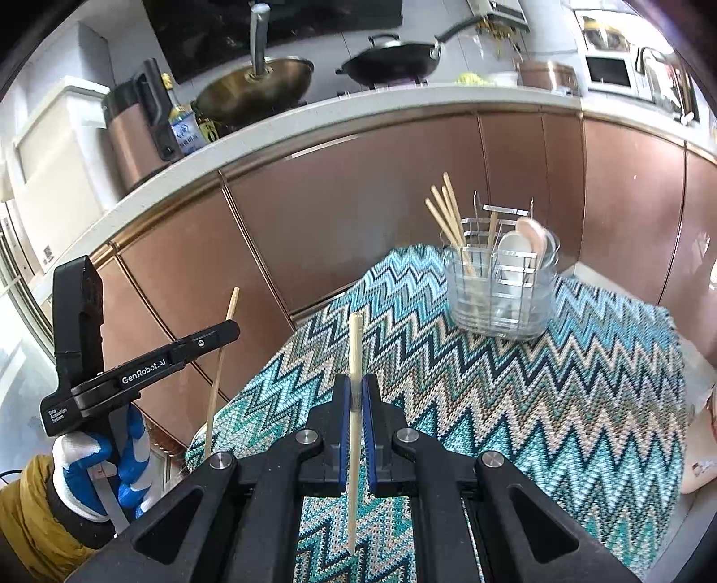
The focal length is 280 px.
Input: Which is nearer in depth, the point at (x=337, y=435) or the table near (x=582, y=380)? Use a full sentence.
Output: Of the point at (x=337, y=435) and the table near (x=582, y=380), nearest the camera position is the point at (x=337, y=435).
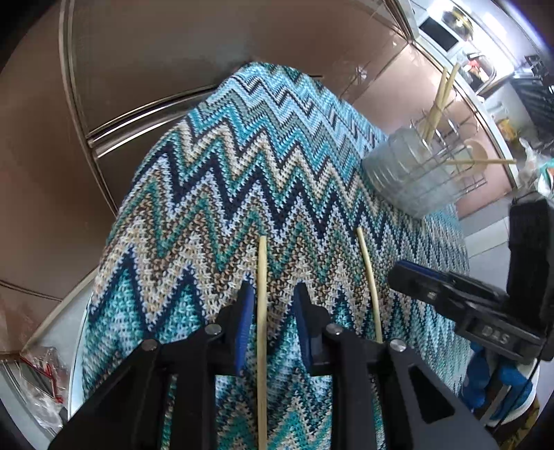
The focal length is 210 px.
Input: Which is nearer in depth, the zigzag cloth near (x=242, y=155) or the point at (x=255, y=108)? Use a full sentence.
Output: Of the zigzag cloth near (x=242, y=155) and the point at (x=255, y=108), nearest the camera position is the zigzag cloth near (x=242, y=155).
